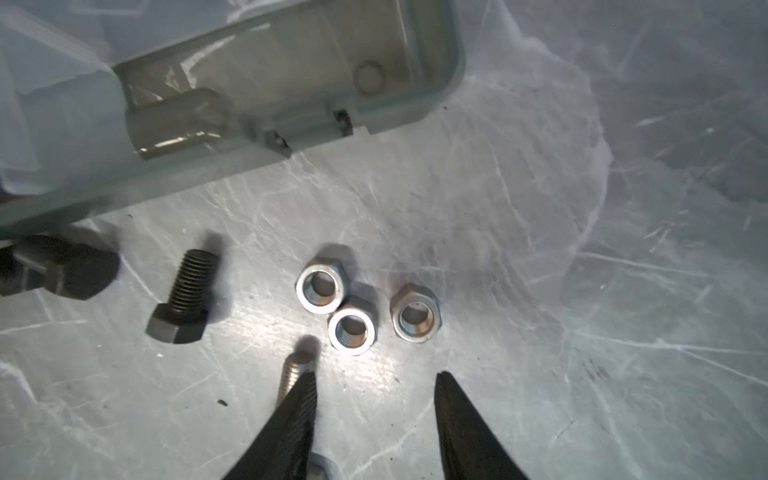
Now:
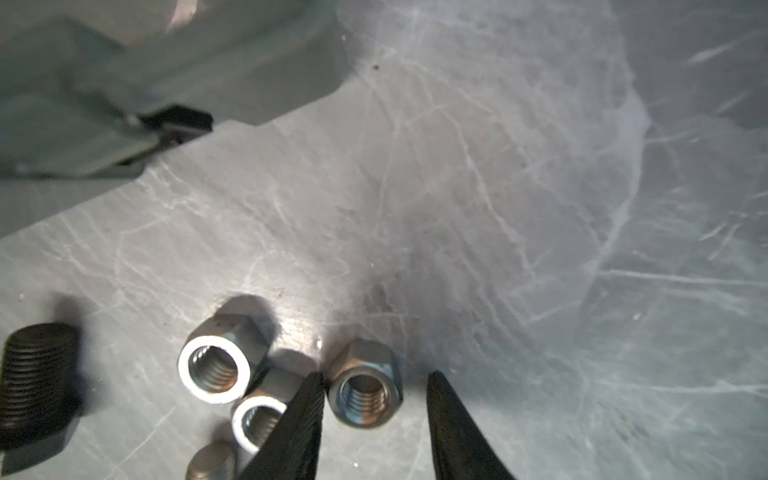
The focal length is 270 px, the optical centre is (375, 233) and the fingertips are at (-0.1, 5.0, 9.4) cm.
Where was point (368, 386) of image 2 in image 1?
[418, 315]
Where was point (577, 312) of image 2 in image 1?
[562, 279]
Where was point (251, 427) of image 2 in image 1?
[339, 333]
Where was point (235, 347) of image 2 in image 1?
[336, 275]
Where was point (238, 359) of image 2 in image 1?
[337, 283]
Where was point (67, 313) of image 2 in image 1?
[212, 245]
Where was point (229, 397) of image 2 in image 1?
[326, 310]
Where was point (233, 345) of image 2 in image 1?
[335, 273]
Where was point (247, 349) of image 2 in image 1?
[341, 279]
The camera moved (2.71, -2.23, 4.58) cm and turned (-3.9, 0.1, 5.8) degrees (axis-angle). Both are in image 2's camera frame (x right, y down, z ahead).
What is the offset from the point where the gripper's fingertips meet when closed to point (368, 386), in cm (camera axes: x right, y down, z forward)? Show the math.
In image 1: (418, 315)
Lens distortion: small
Corrected for the turn = (418, 315) rotated by (3.9, -0.1, -5.8) degrees = (424, 291)
Disparity in y = 291 - 386 = -95 px
Pixels from centre = 291 - 233 = 58 px
Depth = (focal length * move down - pixels from centre * move ahead) / disparity = (270 * (-2.23) - 58 * 4.58) / (-95) = (-602.1 - 265.64) / (-95) = -867.74 / (-95) = 9.1 cm
Right of the camera: about -0.2 cm
Down from the camera: about 4.9 cm
Offset = (right, down, depth) - fingertips = (-0.2, 4.9, 9.1) - (-0.1, 5.0, 9.4) = (-0.1, -0.1, -0.3) cm
Would the fingertips close on that exact spot? yes
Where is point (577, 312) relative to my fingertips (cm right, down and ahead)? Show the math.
In image 1: (562, 279)
Lens distortion: small
Corrected for the turn = (562, 279) rotated by (3.9, -0.1, -5.8) degrees = (563, 241)
Disparity in y = 241 - 312 = -71 px
Pixels from centre = 241 - 233 = 8 px
Depth = (focal length * move down - pixels from centre * move ahead) / disparity = (270 * (-2.23) - 8 * 4.58) / (-71) = (-602.1 - 36.64) / (-71) = -638.74 / (-71) = 9.0 cm
Right of the camera = (x - centre x) * depth / focal length = (577 - 375) * 9.0 / 270 = 6.7 cm
Down from the camera = (y - centre y) * depth / focal length = (312 - 233) * 9.0 / 270 = 2.6 cm
Offset = (right, down, depth) - fingertips = (6.7, 2.6, 9.0) - (-0.1, 5.0, 9.4) = (6.8, -2.4, -0.4) cm
Would the fingertips close on that exact spot? no
